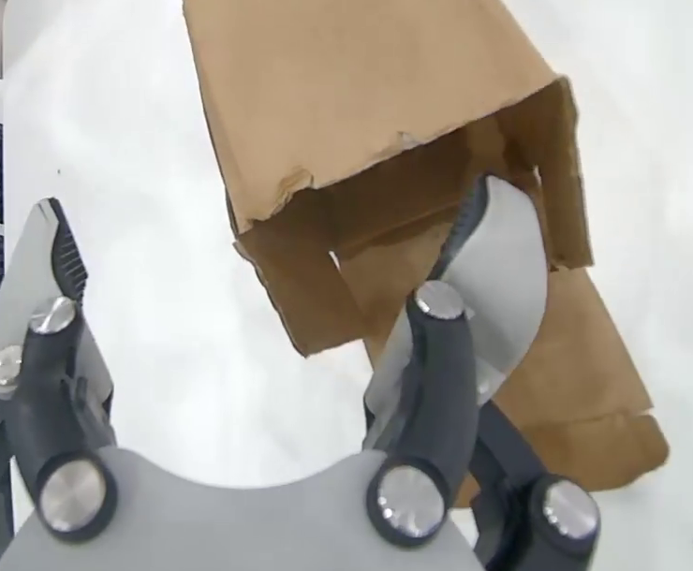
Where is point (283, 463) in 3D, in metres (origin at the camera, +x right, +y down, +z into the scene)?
(-0.029, 0.076, 0.206)

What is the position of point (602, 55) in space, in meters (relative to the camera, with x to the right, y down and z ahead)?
(0.091, -0.080, 0.160)

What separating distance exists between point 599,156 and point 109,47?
28.0 cm

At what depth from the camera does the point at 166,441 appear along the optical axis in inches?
9.08

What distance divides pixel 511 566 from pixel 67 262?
102 millimetres

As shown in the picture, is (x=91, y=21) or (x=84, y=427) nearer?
(x=84, y=427)

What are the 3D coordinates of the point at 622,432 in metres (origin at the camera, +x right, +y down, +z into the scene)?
(0.078, 0.042, 0.151)

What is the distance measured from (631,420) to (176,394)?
0.609 ft

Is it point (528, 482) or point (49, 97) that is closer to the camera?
point (528, 482)

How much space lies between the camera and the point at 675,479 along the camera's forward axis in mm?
158

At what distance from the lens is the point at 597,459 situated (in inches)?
6.01

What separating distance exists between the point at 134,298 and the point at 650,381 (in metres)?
0.227

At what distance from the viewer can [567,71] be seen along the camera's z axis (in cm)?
16.4

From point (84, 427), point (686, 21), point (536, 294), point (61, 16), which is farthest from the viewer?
point (61, 16)

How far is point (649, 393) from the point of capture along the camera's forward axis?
0.160 m

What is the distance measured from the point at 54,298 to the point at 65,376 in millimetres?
23

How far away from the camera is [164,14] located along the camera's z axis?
0.233 metres

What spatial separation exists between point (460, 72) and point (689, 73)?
108 mm

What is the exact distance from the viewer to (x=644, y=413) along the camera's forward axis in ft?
0.497

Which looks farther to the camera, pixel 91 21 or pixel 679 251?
pixel 91 21

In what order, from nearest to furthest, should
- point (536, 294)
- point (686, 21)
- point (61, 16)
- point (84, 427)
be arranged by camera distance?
point (84, 427)
point (536, 294)
point (686, 21)
point (61, 16)

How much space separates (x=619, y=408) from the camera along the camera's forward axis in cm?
15.0

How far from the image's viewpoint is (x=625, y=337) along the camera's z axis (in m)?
0.162
